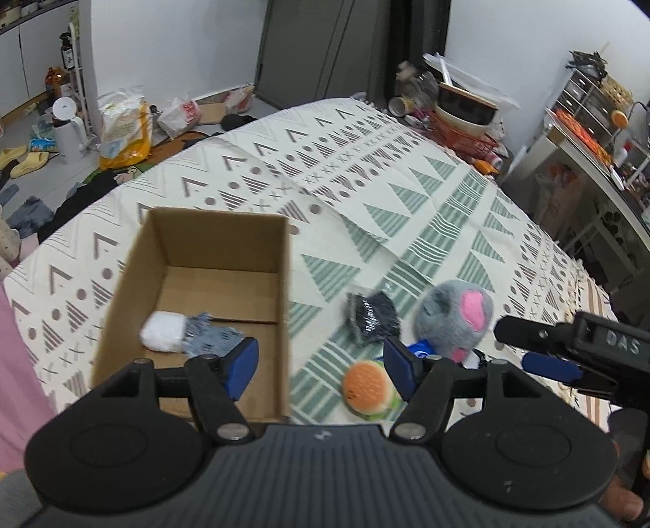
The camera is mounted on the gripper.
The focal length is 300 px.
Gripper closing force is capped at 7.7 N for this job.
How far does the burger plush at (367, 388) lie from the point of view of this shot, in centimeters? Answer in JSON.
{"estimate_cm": 27.1}
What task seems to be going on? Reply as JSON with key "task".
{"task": "putting small soft items into a box"}
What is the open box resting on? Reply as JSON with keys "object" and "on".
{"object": "open box", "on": "patterned bedspread"}
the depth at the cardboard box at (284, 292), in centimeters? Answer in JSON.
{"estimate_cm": 24.9}
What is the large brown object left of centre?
It is an open cardboard box.
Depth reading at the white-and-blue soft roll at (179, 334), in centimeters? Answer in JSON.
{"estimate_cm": 26.8}
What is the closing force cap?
7.7 N
